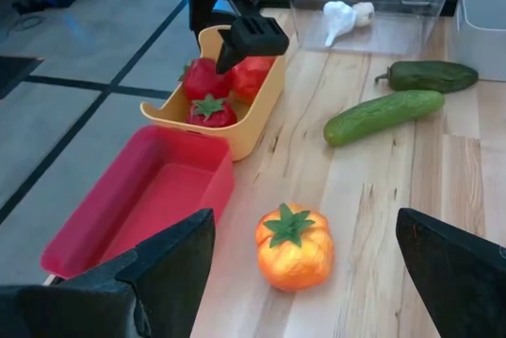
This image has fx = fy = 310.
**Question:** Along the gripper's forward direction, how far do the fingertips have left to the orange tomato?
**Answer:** 127 millimetres

